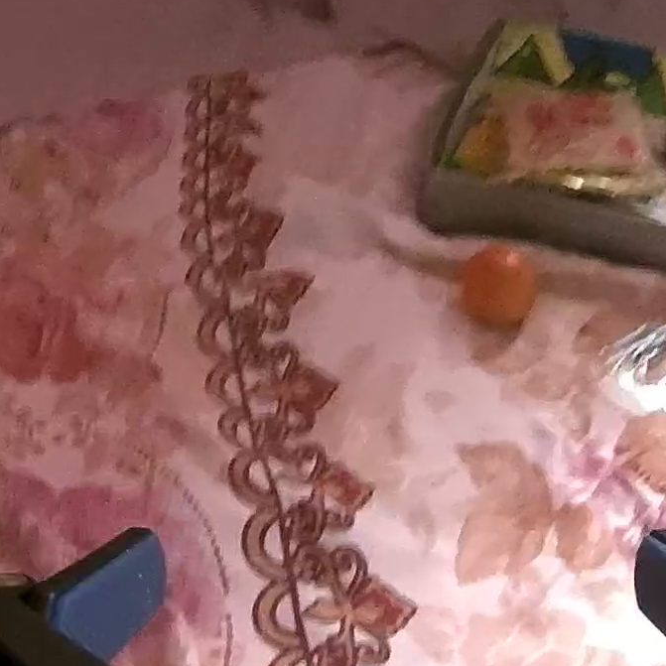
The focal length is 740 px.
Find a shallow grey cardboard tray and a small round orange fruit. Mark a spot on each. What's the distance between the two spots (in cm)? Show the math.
Shallow grey cardboard tray: pixel (454, 199), depth: about 34.5 cm
Small round orange fruit: pixel (497, 284), depth: about 30.7 cm
Gap in the image plane: about 4.7 cm
Depth gap = 34.5 - 30.7 = 3.8 cm
Total distance = sqrt(gap in the image plane^2 + depth gap^2) = sqrt(4.7^2 + 3.8^2) = 6.0 cm
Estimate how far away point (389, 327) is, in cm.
30.8
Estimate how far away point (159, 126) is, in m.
0.39
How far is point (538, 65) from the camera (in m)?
0.50
